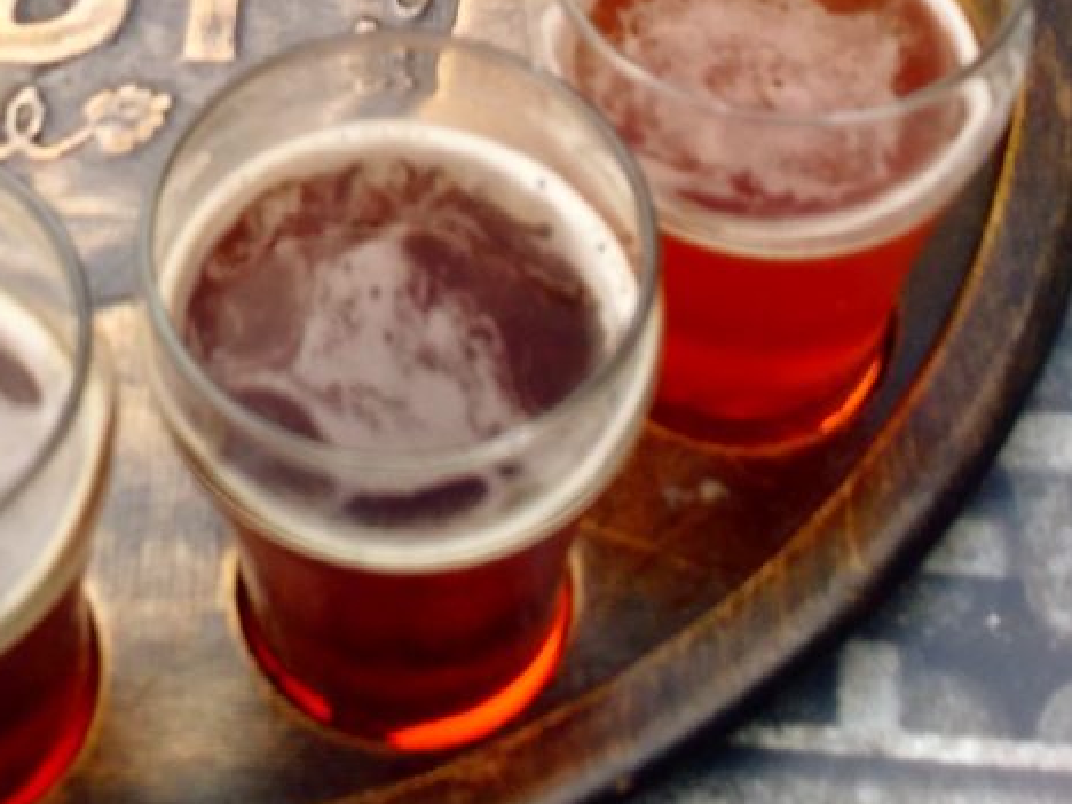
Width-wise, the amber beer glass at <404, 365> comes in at 6.9 cm.
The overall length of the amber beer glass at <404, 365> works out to 9.8 cm.
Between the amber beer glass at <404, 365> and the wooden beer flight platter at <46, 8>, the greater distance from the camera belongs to the wooden beer flight platter.
